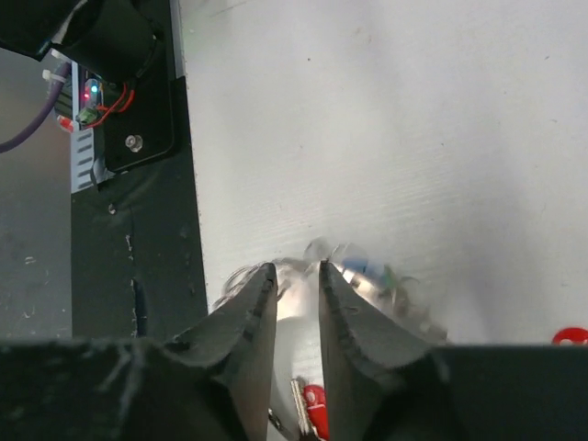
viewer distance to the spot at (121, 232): 12.4 in
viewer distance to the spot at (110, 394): 1.2 in
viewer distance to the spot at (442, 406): 1.2 in
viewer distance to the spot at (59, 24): 10.2 in
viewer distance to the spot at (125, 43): 12.3 in
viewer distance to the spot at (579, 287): 7.7 in
